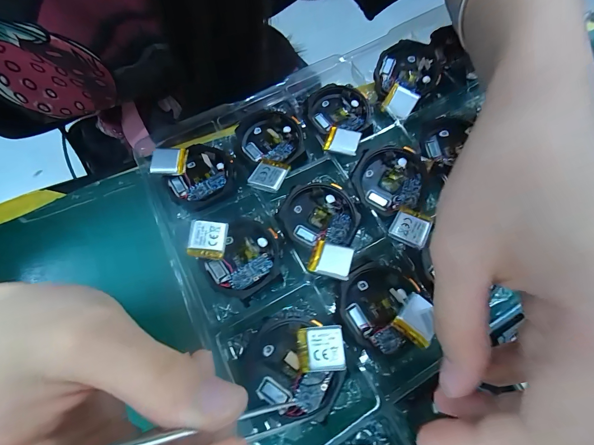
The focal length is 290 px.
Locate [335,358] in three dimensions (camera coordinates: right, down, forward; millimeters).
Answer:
(20, 69, 145)

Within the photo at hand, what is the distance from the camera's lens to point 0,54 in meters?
0.196

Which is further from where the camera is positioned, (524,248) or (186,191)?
(186,191)

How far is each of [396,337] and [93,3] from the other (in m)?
0.277

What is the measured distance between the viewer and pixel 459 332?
0.104 meters

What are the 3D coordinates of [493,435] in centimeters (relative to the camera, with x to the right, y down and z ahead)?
(5.8, 6.3, 8.4)

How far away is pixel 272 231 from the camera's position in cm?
18.4

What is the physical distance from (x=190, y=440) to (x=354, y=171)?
0.170 m

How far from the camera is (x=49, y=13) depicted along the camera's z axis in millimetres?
177

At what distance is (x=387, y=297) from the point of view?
0.173m

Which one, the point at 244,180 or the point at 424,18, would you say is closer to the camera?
the point at 244,180

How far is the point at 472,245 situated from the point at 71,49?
0.269 m

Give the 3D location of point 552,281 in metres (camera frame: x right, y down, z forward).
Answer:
(0.068, 0.016, 0.076)

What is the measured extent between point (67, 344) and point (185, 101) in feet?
0.991

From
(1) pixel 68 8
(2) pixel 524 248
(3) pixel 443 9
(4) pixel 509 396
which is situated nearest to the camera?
(2) pixel 524 248

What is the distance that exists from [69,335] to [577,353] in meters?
0.141

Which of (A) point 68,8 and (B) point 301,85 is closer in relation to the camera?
(A) point 68,8

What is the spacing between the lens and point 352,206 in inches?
7.55

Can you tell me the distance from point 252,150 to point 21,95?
184 millimetres

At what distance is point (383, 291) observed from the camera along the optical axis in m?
0.175

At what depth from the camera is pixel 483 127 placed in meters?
0.110

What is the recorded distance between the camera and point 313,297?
16.4cm

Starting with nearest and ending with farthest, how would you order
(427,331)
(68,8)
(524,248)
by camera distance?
(524,248) < (427,331) < (68,8)
